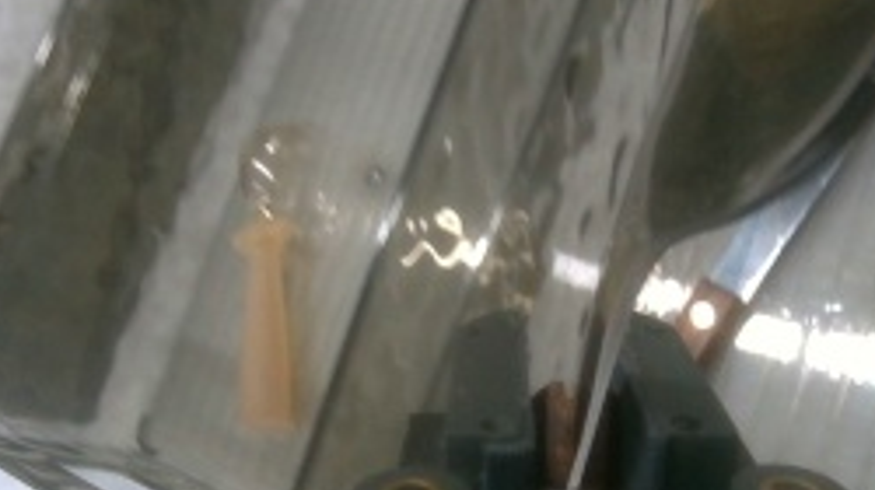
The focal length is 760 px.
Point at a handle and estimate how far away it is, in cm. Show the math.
Location: (267, 411)
Edge pixels: (263, 218), (267, 428)
Size in pixels = sqrt((267 - 263)**2 + (428 - 218)**2) = 210 px
Actual size ~ 7.8 cm
Depth = focal length * actual size / size in pixels = 760 * 7.8 / 210 = 28.2 cm
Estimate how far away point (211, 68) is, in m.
0.31
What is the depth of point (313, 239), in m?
0.29
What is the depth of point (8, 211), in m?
0.28
